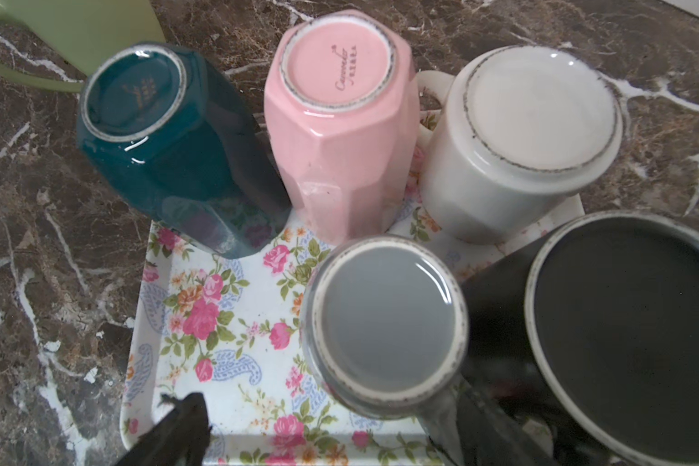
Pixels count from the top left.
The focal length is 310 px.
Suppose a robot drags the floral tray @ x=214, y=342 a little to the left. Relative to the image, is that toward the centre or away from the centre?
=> away from the centre
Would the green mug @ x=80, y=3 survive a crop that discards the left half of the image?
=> no
